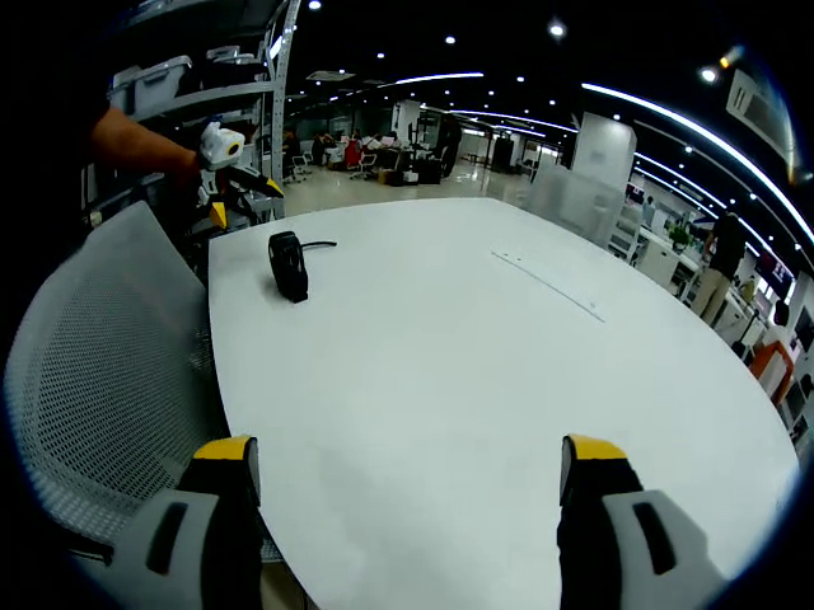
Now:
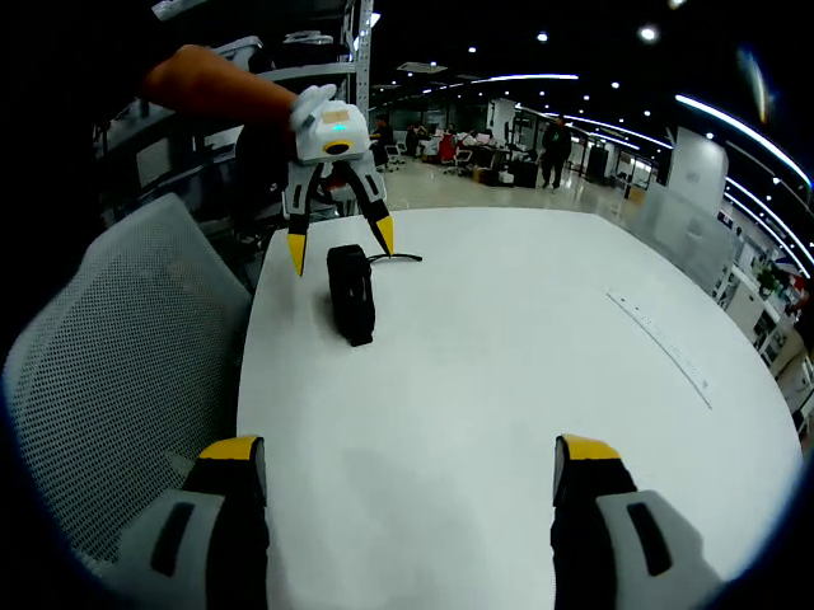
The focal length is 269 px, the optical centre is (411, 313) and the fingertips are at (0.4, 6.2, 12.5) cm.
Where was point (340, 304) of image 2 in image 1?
[279, 274]
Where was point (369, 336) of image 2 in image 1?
[306, 294]
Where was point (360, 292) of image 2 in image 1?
[296, 263]
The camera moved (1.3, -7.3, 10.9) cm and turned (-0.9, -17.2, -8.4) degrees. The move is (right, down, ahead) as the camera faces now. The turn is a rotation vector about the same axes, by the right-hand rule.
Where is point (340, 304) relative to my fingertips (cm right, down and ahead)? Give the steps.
Same point in image 1: (279, 274)
Lens distortion: too large to triangulate
Estimated depth ≈ 27.9 cm
Right of the camera ≈ -7.6 cm
Down from the camera ≈ -1.0 cm
Offset = (right, down, depth) - fingertips = (-7.6, -1.0, 27.9) - (0.4, 6.2, 12.5) = (-8.0, -7.2, 15.4) cm
Between the fingers? no
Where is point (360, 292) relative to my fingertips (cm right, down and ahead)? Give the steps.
Same point in image 1: (296, 263)
Lens distortion: too large to triangulate
Estimated depth ≈ 27.5 cm
Right of the camera = (x - centre x) * depth / focal length = (360 - 411) * 27.5 / 269 = -5.2 cm
Down from the camera = (y - centre y) * depth / focal length = (292 - 313) * 27.5 / 269 = -2.1 cm
Offset = (right, down, depth) - fingertips = (-5.2, -2.1, 27.5) - (0.4, 6.2, 12.5) = (-5.6, -8.3, 15.0) cm
Between the fingers? no
